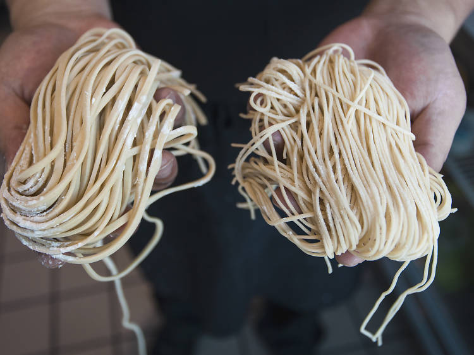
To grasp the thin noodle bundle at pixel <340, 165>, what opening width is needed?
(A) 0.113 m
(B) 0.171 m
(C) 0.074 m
(A) 0.113 m

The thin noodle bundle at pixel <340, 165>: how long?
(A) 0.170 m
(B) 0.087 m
(A) 0.170 m

